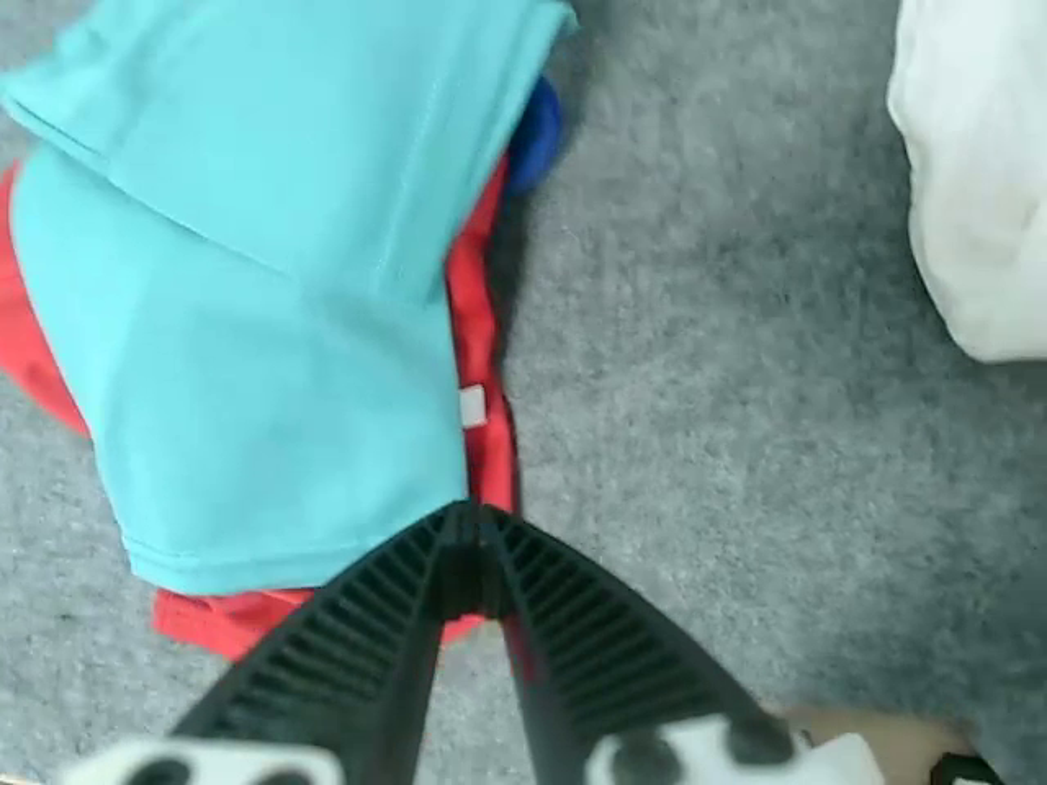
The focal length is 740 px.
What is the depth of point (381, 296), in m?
0.21
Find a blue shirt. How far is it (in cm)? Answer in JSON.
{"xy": [539, 123], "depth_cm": 22.8}
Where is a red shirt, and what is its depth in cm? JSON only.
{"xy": [486, 385], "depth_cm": 25.3}
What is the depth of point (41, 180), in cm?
23.4
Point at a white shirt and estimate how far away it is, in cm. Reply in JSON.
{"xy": [982, 182], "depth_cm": 21.0}
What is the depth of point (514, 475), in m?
0.26
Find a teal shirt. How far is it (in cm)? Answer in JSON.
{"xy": [280, 313], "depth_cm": 21.4}
